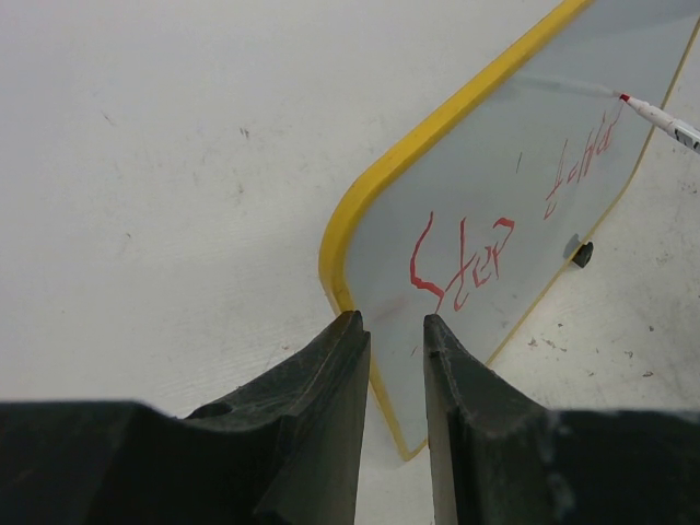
Would turning the camera left swing it toward or away from the white marker at [696, 141]?
Away from.
To put the white marker at [696, 141] at the image centre by sliding the object itself, should it move left or right?
Left.
